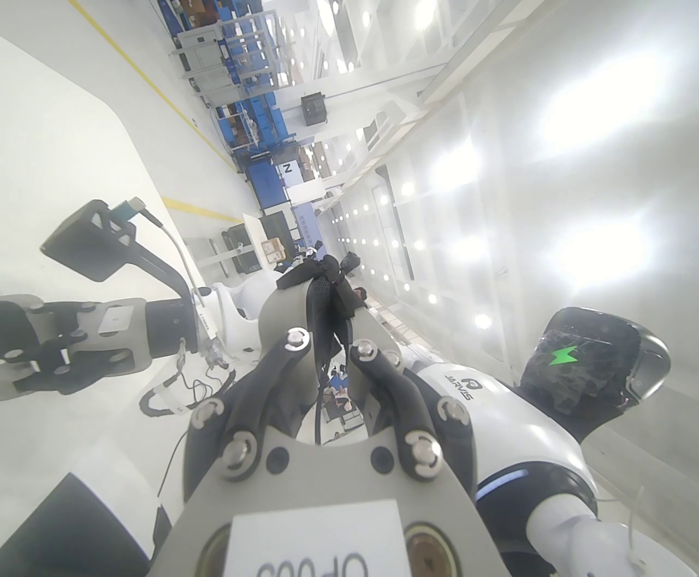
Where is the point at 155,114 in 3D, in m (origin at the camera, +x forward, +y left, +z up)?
(2.557, 1.896, 1.809)

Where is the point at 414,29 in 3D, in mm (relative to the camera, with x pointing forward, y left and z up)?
(4285, -1383, 4532)

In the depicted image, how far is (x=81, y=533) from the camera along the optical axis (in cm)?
53.2

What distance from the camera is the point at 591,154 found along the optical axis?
2851 millimetres

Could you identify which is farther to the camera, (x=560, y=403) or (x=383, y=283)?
(x=383, y=283)

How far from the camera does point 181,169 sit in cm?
274.0

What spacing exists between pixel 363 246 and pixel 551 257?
16.038 ft

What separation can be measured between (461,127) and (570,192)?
7.207ft

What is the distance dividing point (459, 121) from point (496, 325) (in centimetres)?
380.9

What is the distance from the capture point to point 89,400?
328 millimetres

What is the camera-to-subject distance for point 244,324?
25.0 cm

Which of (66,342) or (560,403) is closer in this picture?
(66,342)

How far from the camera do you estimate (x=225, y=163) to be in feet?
16.42

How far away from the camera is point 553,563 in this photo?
0.32m

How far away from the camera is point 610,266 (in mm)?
2933

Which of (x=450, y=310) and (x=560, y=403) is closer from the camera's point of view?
(x=560, y=403)

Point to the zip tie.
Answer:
(318, 423)

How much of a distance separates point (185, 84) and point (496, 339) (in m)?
7.11
